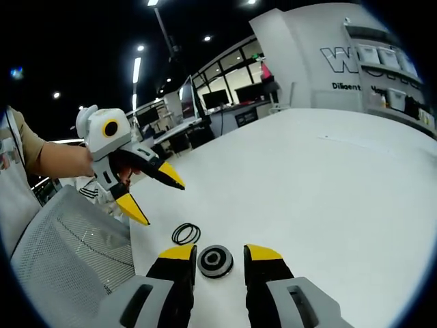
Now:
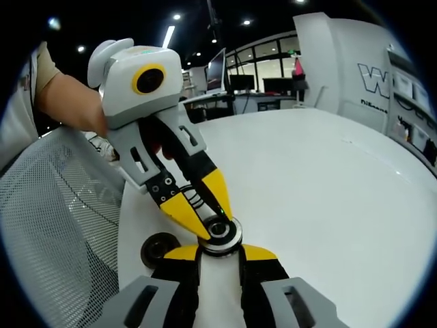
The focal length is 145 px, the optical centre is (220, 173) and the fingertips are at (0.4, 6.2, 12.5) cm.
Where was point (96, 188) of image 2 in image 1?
[102, 234]
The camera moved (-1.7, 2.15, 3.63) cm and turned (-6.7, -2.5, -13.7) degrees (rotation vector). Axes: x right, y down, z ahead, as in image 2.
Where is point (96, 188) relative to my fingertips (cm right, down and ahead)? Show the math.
In image 1: (102, 234)
Lens distortion: too large to triangulate
Depth by eye ≈ 20.8 cm
Right of the camera ≈ -24.6 cm
Down from the camera ≈ 3.1 cm
Offset = (right, down, depth) - fingertips = (-24.6, 3.1, 20.8) - (0.4, 6.2, 12.5) = (-25.0, -3.1, 8.3) cm
If I closed now, would that point be between the fingertips? no
